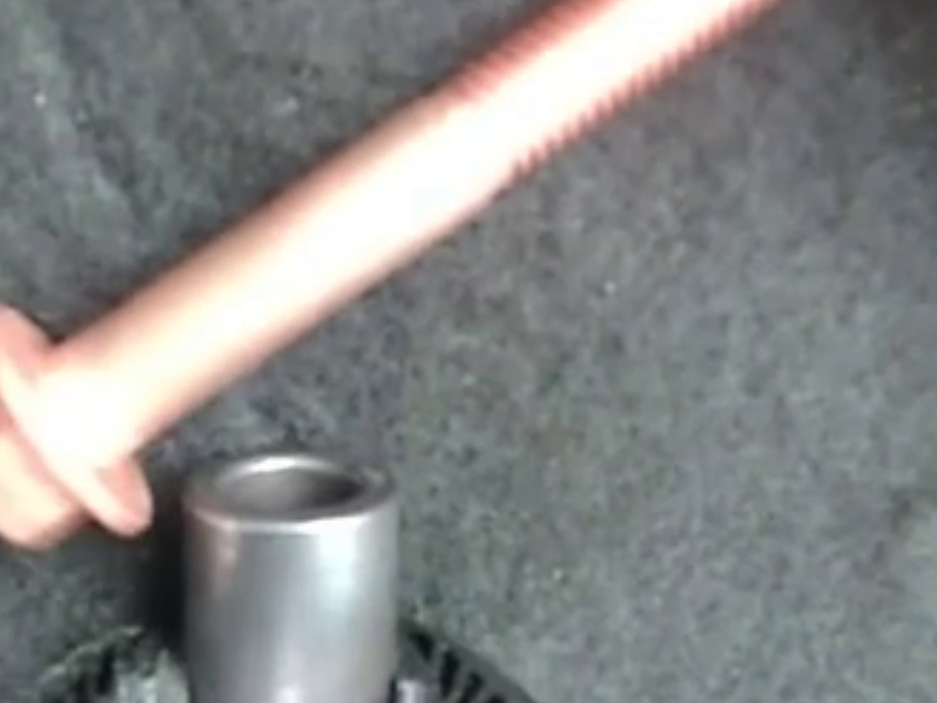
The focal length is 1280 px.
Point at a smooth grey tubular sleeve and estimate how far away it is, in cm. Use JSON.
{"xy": [289, 532], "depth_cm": 11.3}
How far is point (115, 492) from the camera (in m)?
0.13
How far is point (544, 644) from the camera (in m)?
0.16
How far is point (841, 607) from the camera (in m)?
0.16
